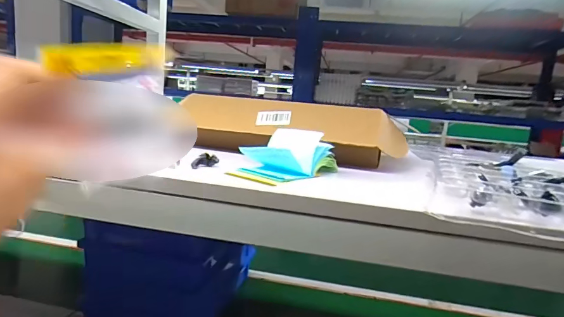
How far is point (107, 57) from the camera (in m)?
0.268
